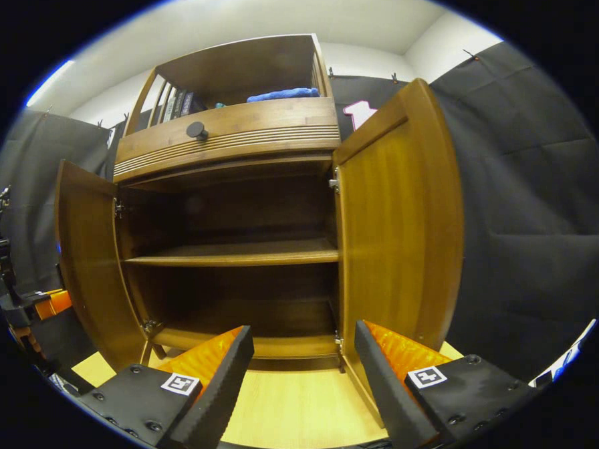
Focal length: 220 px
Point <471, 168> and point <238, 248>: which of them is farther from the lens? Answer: Between point <471, 168> and point <238, 248>, the greater distance from the camera belongs to point <471, 168>.
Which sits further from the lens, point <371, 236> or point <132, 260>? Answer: As for point <132, 260> and point <371, 236>, the farther away is point <132, 260>.
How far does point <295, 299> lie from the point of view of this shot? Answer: Seen from the camera, point <295, 299> lies at a depth of 32.7 inches.
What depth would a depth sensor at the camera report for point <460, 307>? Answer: Along the camera's viewing axis, point <460, 307> is 29.7 inches out.
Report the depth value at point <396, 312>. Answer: In this image, the depth of point <396, 312> is roughly 8.0 inches.
